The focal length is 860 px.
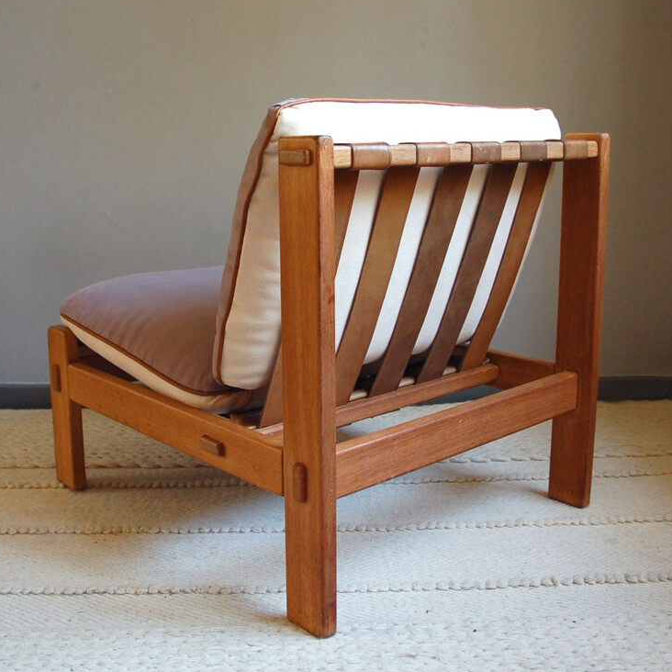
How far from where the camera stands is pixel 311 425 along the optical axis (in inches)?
42.5

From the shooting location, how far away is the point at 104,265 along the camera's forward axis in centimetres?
208

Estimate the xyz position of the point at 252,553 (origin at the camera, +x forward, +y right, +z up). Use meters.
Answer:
(1.38, -0.13, -0.35)

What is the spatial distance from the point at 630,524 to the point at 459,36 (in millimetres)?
1170

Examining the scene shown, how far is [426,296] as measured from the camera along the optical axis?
1.30 metres

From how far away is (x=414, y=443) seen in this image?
1.23 meters

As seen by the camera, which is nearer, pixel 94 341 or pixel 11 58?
pixel 94 341

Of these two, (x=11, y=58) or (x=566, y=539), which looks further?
(x=11, y=58)

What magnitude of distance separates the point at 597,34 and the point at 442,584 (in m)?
1.38

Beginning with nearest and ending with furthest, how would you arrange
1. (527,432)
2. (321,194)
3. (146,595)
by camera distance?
(321,194)
(146,595)
(527,432)

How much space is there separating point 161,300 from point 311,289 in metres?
0.45

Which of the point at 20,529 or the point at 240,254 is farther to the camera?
the point at 20,529

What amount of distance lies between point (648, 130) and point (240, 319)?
136 cm

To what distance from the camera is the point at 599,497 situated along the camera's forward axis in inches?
62.7

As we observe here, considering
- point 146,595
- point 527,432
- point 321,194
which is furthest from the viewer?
point 527,432

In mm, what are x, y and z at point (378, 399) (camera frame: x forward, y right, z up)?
(1376, 68, -102)

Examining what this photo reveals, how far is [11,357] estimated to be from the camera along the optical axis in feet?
6.94

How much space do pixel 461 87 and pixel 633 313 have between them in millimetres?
713

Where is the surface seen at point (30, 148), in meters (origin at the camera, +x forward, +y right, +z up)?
(2.01, -0.71, 0.44)

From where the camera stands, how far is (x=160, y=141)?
2.02m

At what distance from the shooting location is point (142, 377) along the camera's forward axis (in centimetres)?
135

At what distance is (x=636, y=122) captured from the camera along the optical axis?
207 cm

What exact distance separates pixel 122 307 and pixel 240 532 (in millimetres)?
426
